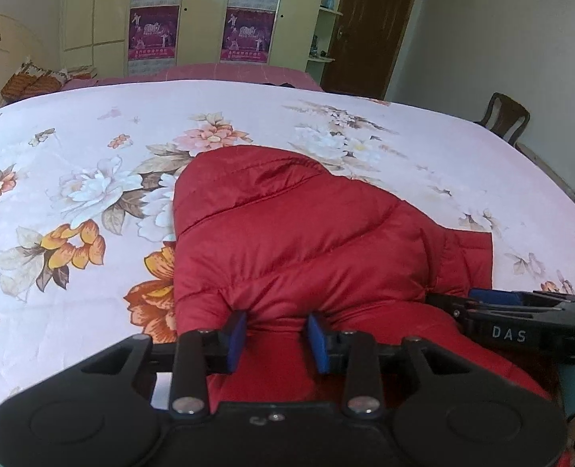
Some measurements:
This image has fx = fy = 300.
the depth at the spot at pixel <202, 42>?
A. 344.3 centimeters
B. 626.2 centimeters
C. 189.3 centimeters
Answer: C
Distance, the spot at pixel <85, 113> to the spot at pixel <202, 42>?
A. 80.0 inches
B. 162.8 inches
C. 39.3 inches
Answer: A
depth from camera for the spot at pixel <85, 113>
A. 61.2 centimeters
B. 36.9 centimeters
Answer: B
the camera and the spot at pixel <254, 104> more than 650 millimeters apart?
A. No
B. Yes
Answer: A
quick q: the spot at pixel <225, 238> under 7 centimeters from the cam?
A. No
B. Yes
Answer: A
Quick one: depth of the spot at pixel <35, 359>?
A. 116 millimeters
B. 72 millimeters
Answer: A
